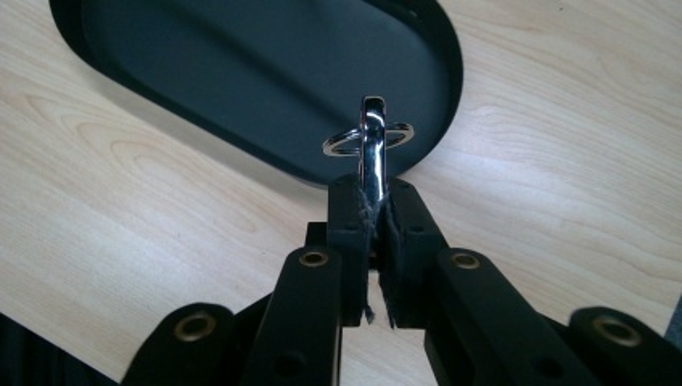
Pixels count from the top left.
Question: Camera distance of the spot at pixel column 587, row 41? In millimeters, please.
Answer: 254 mm

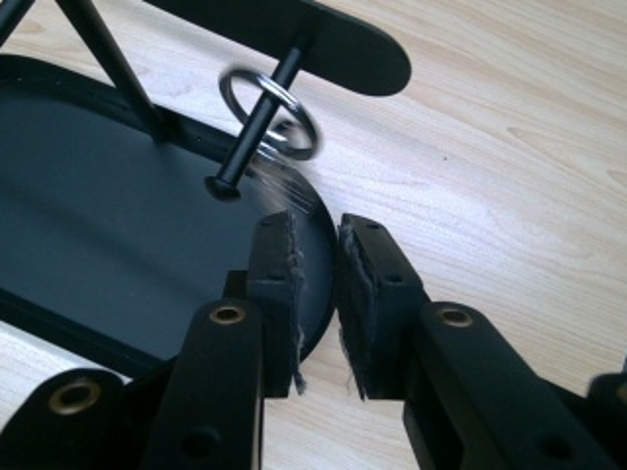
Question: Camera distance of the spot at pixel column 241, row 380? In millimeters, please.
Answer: 57 mm

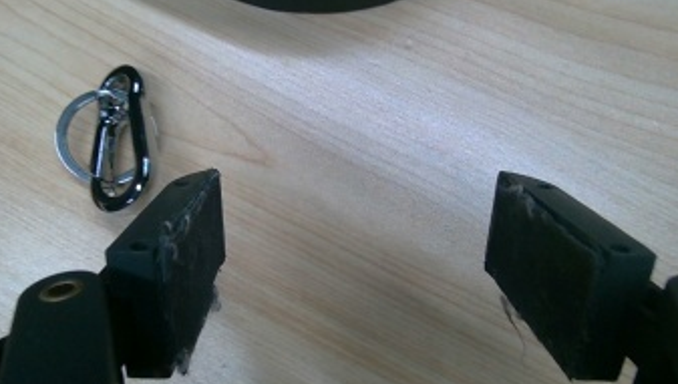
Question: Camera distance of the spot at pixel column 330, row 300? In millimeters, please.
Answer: 128 mm

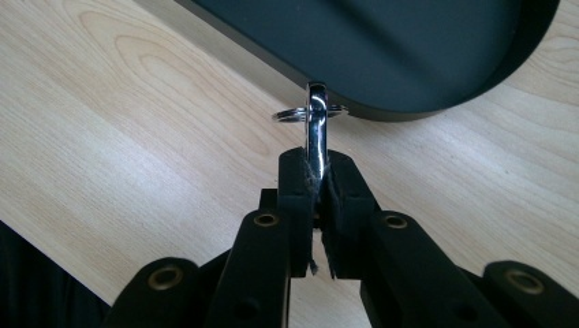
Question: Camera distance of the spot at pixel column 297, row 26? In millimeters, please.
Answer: 183 mm

